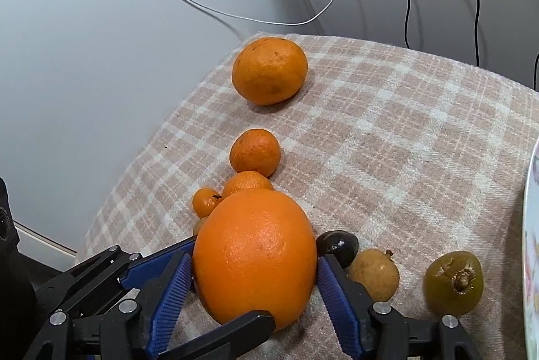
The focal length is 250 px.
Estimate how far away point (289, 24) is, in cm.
39.5
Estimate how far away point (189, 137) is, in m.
0.282
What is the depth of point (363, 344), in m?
0.061
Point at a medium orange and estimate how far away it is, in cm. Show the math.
Location: (255, 150)
Endpoints: (232, 147), (280, 156)
Apparent span = sqrt((280 - 232)**2 + (156 - 147)**2) = 49 px
Actual span ~ 3.7 cm
Distance from the camera = focal length * actual span / apparent span = 250 * 3.7 / 49 = 18.9 cm
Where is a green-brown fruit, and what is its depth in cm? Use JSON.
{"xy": [452, 285], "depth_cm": 7.7}
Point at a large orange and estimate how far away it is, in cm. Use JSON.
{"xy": [255, 246], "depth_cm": 10.2}
